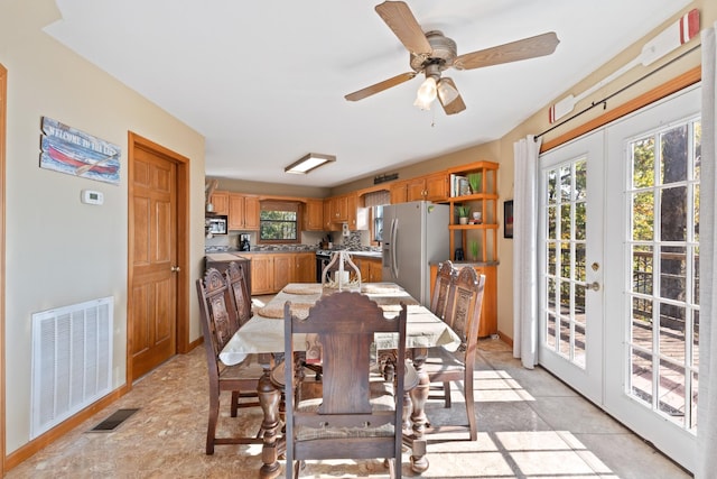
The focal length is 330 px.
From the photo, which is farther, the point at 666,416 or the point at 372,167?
the point at 372,167

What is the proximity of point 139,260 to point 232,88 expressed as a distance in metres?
1.68

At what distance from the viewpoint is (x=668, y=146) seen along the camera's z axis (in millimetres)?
1853

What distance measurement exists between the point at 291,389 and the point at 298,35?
189 centimetres

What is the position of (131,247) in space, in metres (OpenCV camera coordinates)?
(-1.83, 0.06, 2.70)

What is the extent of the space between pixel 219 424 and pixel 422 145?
3.69 metres

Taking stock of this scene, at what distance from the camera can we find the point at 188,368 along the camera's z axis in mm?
3135

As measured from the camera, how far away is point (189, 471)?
174cm

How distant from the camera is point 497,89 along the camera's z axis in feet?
8.79

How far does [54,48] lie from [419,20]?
85.1 inches

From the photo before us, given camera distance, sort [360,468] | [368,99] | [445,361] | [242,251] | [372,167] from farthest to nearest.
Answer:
[242,251]
[372,167]
[368,99]
[445,361]
[360,468]

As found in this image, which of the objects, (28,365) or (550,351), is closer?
(28,365)

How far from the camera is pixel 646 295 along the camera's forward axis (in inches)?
78.0

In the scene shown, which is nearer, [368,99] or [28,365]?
[28,365]

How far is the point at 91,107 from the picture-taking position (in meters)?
2.30

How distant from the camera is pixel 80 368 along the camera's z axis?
218 centimetres

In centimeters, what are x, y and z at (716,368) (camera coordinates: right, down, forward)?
(151, 54, 141)

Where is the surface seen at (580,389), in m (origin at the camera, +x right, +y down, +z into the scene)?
(1.71, 1.16, 2.58)

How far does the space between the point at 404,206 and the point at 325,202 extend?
3520 mm

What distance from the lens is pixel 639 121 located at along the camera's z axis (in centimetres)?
201

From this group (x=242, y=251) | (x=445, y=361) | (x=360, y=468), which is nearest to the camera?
(x=360, y=468)

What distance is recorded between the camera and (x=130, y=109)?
8.80 ft

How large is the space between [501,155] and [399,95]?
184cm
